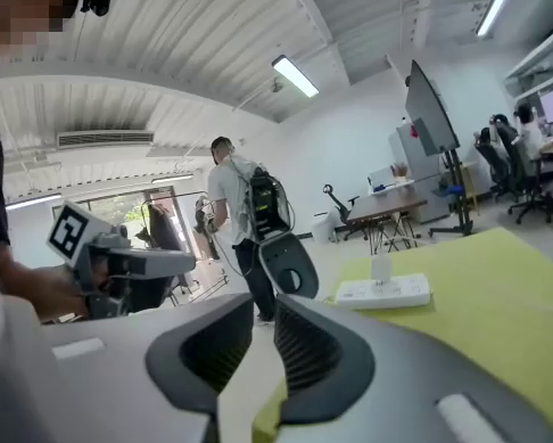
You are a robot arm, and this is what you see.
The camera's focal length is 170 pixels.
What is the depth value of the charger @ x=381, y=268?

38.0 centimetres or so.

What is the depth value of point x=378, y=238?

248.3 centimetres or so.

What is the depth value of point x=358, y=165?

296.3 centimetres or so.

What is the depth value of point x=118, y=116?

156.7 centimetres or so.

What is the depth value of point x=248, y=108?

266.1 centimetres or so.

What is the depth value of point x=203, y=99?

188.6 centimetres or so.

